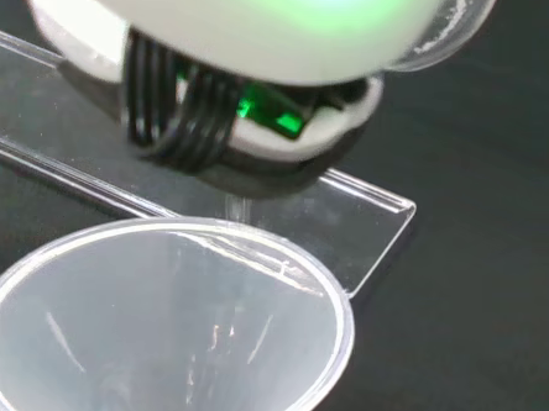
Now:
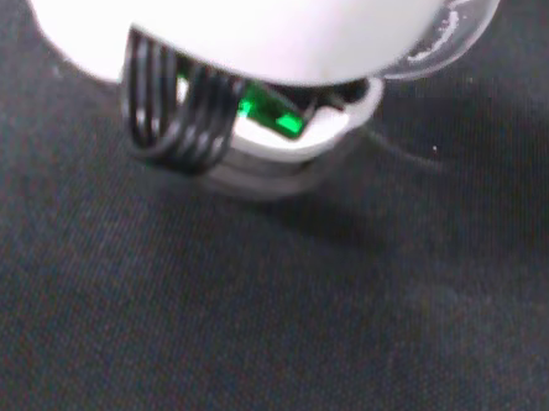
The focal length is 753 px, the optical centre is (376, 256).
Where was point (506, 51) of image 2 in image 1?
out of view
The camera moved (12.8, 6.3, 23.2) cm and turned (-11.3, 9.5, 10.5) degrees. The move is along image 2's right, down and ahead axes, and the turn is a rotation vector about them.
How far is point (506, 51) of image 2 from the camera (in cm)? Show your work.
Same point in image 1: out of view, so can't triangulate
Depth by eye ≈ 15.8 cm
